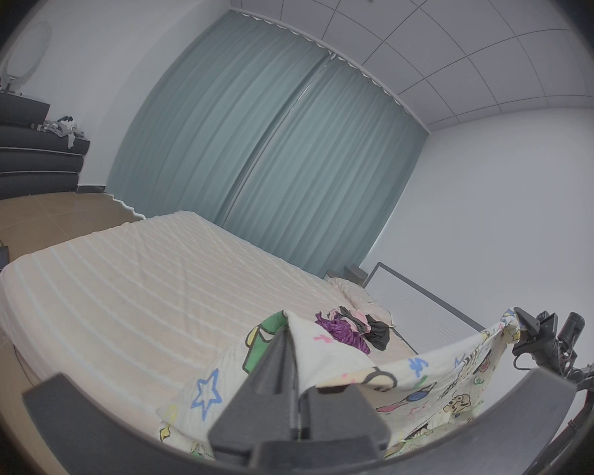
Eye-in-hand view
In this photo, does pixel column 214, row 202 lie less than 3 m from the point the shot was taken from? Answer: yep
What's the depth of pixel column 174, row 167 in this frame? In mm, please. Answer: 1464 mm
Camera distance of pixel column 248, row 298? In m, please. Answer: 0.735 m
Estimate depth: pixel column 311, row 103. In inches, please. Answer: 62.3 in
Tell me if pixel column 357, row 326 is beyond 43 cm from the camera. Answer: yep
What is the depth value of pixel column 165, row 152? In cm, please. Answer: 140.8 cm
